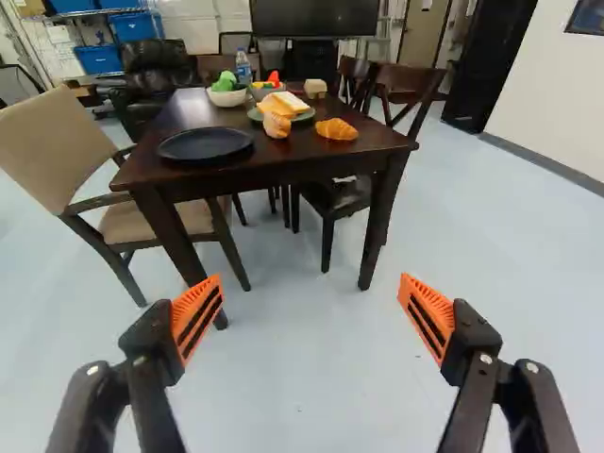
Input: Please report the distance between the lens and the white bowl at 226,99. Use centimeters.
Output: Roughly 91.3 centimeters
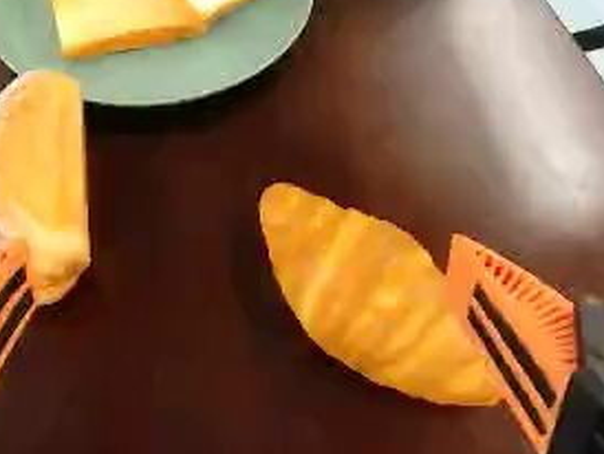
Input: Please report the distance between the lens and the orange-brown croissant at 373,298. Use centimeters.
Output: Roughly 24.6 centimeters
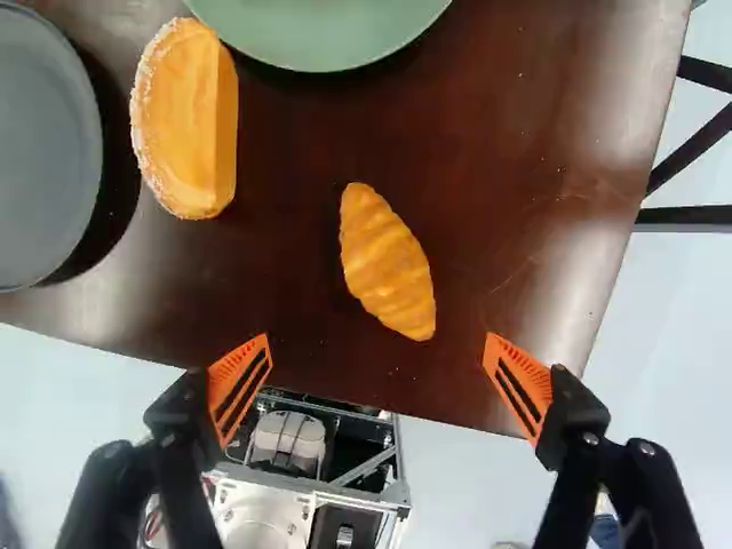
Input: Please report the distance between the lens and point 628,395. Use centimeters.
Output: Roughly 103.6 centimeters
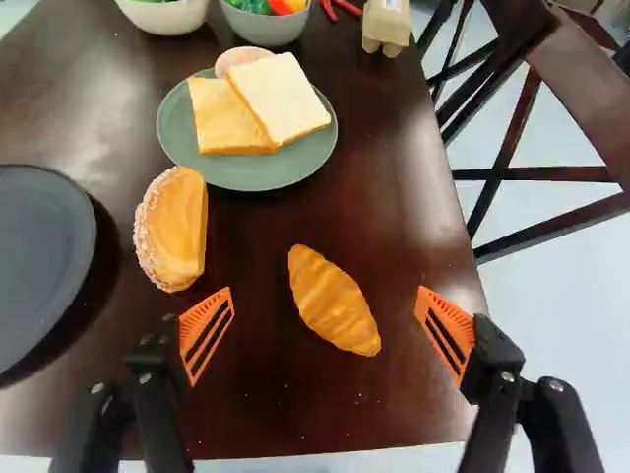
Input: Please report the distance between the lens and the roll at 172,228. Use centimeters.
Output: Roughly 22.7 centimeters
